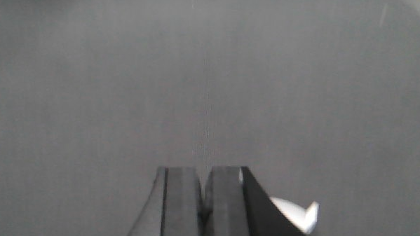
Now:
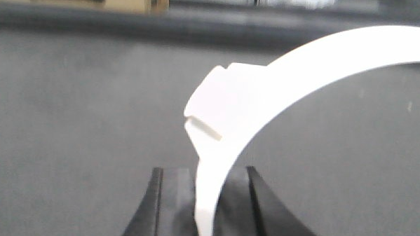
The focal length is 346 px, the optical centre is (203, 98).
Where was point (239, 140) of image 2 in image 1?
moved
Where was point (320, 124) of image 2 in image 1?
[290, 46]
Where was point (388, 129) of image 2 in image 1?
[360, 44]
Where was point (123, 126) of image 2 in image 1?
[80, 68]
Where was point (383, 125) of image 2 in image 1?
[354, 41]
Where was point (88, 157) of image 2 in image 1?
[43, 102]
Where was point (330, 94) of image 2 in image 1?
[299, 16]
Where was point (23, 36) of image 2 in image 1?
out of view
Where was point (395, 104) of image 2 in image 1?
[366, 20]
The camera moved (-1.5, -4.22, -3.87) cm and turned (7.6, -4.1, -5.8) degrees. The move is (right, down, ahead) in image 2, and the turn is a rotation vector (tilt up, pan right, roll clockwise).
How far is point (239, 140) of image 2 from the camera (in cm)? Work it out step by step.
Same point in image 1: it moved, so can't triangulate
Depth: about 10.1 cm
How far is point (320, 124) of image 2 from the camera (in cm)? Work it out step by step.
Same point in image 1: (290, 46)
Lens distortion: small
Corrected for the turn = (290, 46) rotated by (-7.6, 4.1, 5.8) degrees = (318, 102)
Shift in y = 102 - 124 = -22 px
Pixels from centre = 102 - 98 = 4 px
Depth = (focal length * move down - pixels from centre * move ahead) / shift = (346 * (-4.22) - 4 * (-3.87)) / (-22) = (-1460.12 - (-15.48)) / (-22) = -1444.64 / (-22) = 65.7 cm
